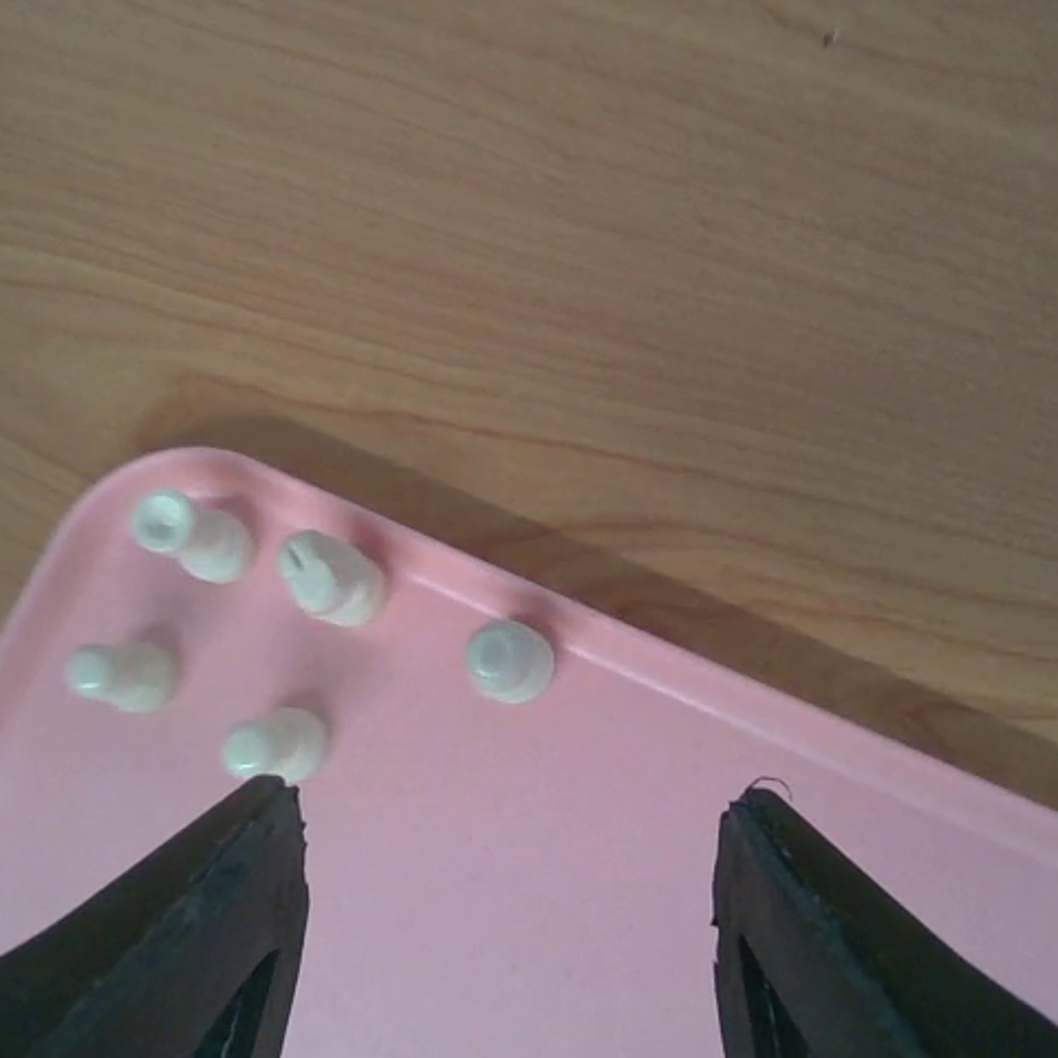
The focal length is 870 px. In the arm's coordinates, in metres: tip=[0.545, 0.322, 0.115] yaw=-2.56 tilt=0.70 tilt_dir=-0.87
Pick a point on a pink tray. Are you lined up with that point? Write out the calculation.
Pink tray: pixel (510, 860)
Going straight down, the gripper lands at: (563, 791)
Error right in the image ~ -0.011 m
Error up in the image ~ -0.014 m
Image right, in the arm's axes = (cos(yaw), sin(yaw)) = (cos(-2.56), sin(-2.56)) = (-0.836, -0.549)
Image up, in the arm's axes = (-sin(yaw), cos(yaw)) = (0.549, -0.836)
Move = error right * image right + error up * image up = -0.011 * (-0.836, -0.549) + (-0.014) * (0.549, -0.836) = (0.002, 0.018) m
Target = tip + move = (0.545, 0.322) + (0.002, 0.018) = (0.547, 0.340) m
Length of the move = sqrt(0.002**2 + 0.018**2) = 0.018 m
Lined up (within 0.02 m)? 0.018 < 0.02, so yes
